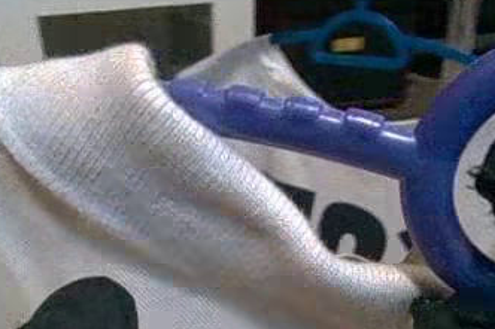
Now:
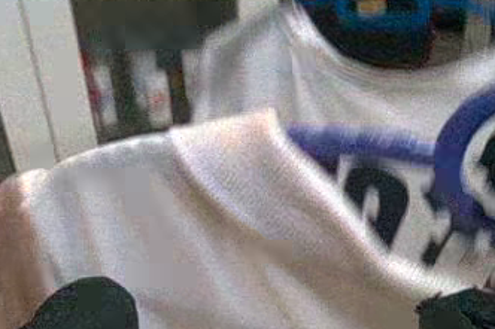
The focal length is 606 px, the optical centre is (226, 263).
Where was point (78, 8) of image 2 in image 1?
[47, 32]
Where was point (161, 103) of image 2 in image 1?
hidden
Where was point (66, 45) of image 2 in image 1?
hidden
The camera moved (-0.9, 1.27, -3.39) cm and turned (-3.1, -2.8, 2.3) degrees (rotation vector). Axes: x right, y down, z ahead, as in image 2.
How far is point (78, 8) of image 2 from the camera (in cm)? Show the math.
Same point in image 1: (47, 32)
Lens distortion: small
Corrected for the turn = (47, 32) rotated by (3.1, 2.8, -2.3) degrees = (65, 4)
Shift in x = 65 - 78 = -13 px
Pixels from centre = 65 - 226 = -161 px
Depth = (focal length * move right - pixels from centre * move ahead) / shift = (606 * (-0.9) - (-161) * (-3.39)) / (-13) = (-545.4 - 545.79) / (-13) = -1091.19 / (-13) = 83.9 cm
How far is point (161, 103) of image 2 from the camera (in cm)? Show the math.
Same point in image 1: hidden, so can't triangulate
Estimated depth ~ 95.1 cm
